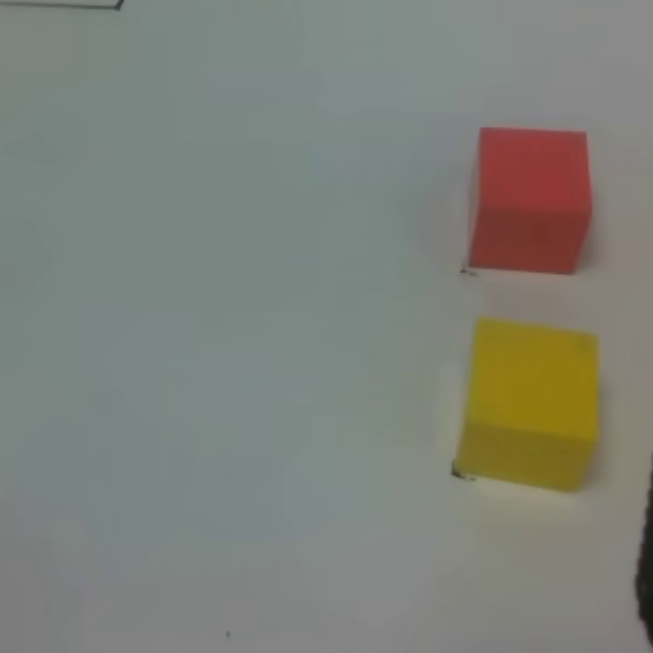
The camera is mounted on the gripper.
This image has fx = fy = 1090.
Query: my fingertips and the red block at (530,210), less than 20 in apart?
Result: Yes
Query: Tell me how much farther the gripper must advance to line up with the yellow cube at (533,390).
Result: 20.6 cm
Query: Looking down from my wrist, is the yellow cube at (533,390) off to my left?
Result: No
